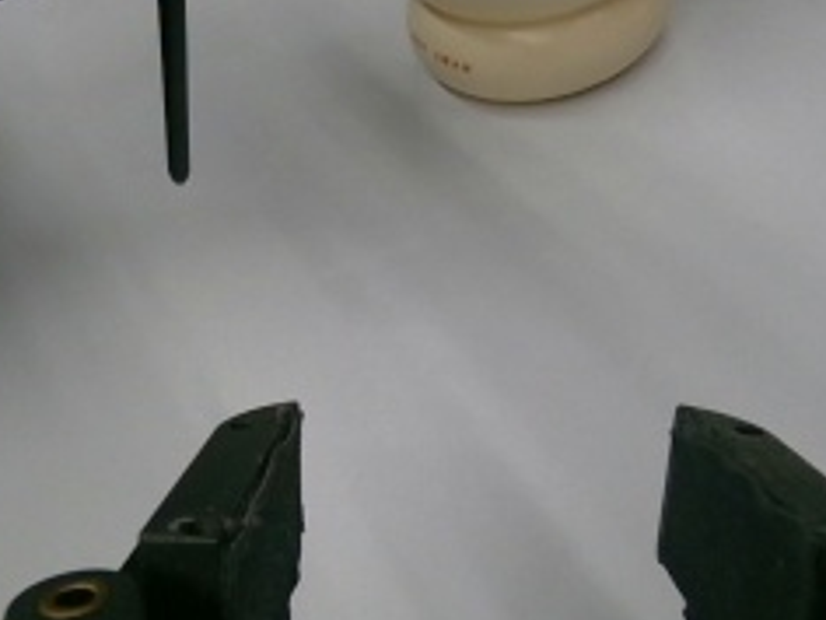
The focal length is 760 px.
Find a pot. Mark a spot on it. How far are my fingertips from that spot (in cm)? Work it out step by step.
Where the fingertips would meet: at (469, 447), depth ≈ 11.2 cm
Pot: at (533, 36), depth ≈ 26.7 cm
Ahead = object depth - fingertip depth = 26.7 - 11.2 = 15.5 cm
Right of the fingertips ≈ 3.5 cm
Down from the fingertips ≈ -13.5 cm
Straight-line distance = √(ahead² + right² + down²) = √(15.5² + 3.5² + (-13.5)²) = 20.9 cm
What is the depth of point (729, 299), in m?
0.23
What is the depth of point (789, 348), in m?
0.21
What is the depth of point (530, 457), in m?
0.21
